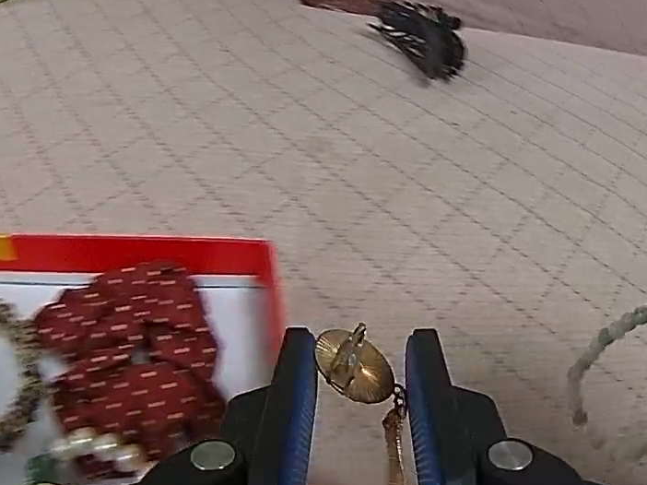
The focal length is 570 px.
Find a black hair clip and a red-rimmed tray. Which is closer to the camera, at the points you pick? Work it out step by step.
Black hair clip: at (420, 30), depth ~ 44.6 cm
Red-rimmed tray: at (26, 272), depth ~ 23.0 cm
Depths: 23.0 < 44.6
Answer: red-rimmed tray
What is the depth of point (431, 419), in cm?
8.9
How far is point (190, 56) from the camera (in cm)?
41.9
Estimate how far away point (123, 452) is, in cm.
16.5
